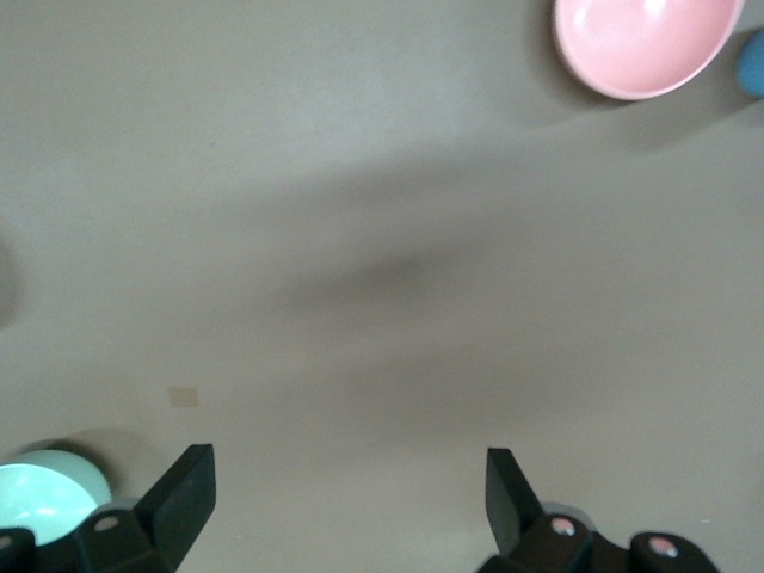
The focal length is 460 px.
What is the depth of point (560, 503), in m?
0.537
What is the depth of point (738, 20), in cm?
38.8
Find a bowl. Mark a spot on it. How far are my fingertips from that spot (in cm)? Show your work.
Where the fingertips would meet: at (354, 456), depth ≈ 16.4 cm
Bowl: at (629, 48), depth ≈ 37.8 cm
Ahead = object depth - fingertip depth = 37.8 - 16.4 = 21.4 cm
Right of the fingertips ≈ 21.3 cm
Down from the fingertips ≈ -25.8 cm
Distance = √(ahead² + right² + down²) = √(21.4² + 21.3² + (-25.8)²) = 39.7 cm
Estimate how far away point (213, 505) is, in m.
0.148
